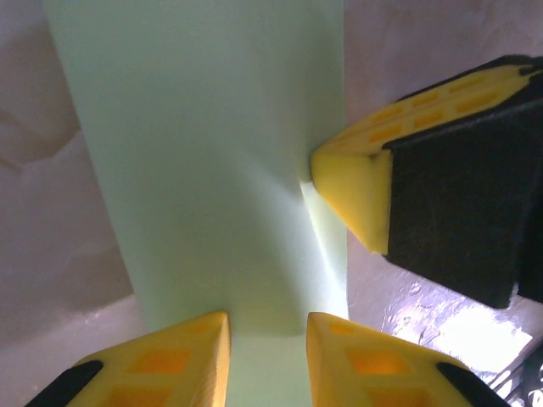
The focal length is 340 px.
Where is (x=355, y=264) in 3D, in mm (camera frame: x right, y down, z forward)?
(40, 26, 148)

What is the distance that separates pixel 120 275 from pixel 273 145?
0.208 ft

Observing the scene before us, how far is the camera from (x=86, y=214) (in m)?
0.09

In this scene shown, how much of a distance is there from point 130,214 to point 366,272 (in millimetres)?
107

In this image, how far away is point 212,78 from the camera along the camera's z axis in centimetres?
9.6

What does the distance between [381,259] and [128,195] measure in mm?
115

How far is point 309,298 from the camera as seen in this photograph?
14.0 cm

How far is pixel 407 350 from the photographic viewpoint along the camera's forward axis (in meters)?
0.07

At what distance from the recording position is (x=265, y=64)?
0.335 feet

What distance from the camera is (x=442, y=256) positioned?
0.09 m

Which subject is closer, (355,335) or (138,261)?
(355,335)

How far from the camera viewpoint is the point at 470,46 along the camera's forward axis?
5.55 inches

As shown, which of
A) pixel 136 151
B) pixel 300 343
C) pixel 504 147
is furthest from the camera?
pixel 300 343

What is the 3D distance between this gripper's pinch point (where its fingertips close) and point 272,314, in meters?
0.04

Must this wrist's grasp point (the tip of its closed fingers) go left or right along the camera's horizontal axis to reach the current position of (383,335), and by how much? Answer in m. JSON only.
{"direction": "right", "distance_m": 0.026}

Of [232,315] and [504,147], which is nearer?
[504,147]

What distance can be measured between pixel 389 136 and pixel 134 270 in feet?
0.28

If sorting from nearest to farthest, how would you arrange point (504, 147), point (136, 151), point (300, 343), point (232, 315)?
point (504, 147)
point (136, 151)
point (232, 315)
point (300, 343)

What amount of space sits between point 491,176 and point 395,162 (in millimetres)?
21

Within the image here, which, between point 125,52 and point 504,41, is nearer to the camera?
point 125,52

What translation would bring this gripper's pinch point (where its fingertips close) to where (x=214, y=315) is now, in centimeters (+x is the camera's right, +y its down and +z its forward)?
(-1.4, -0.6, -0.8)

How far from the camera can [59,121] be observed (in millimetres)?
82

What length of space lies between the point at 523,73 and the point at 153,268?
0.385 feet

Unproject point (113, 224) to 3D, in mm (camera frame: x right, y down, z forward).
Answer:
(-44, 5, 95)

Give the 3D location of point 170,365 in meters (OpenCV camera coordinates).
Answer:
(-0.021, 0.035, 0.072)

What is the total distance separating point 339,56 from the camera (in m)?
0.11

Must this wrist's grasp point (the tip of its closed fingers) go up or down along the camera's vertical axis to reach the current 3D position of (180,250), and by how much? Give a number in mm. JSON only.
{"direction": "up", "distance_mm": 20}
